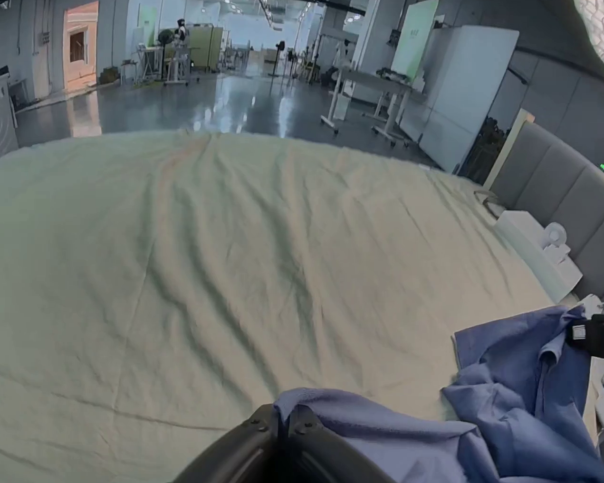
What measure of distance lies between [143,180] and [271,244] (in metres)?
0.307

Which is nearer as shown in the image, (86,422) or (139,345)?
(86,422)

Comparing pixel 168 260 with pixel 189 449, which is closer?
pixel 189 449

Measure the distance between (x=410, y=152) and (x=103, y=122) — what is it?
3686 millimetres

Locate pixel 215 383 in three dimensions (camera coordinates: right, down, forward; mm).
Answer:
(-81, 129, 216)

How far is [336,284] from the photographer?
0.351 meters

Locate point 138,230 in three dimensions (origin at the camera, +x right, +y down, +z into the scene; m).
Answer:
(-0.240, -0.025, 0.354)

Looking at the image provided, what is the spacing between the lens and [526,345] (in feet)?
0.833

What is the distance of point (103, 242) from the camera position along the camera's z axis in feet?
1.058

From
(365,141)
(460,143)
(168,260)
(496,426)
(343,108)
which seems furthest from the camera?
(343,108)

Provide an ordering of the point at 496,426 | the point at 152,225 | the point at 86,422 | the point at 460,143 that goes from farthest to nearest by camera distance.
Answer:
1. the point at 460,143
2. the point at 152,225
3. the point at 496,426
4. the point at 86,422

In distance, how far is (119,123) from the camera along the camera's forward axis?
2.489 m

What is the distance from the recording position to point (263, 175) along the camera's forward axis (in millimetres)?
556

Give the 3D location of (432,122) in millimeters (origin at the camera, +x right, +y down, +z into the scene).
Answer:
(1638, -1576, 3044)

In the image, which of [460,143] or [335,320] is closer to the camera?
[335,320]

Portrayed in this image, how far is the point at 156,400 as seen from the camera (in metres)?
0.189

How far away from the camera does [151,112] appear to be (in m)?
2.833

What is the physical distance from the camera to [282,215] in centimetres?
45.0

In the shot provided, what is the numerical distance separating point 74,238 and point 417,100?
167.83 inches

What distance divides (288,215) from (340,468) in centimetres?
41.5

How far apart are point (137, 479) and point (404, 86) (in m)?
3.583

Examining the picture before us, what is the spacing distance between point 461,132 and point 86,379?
3.227 m

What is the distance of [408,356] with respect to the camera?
0.937ft
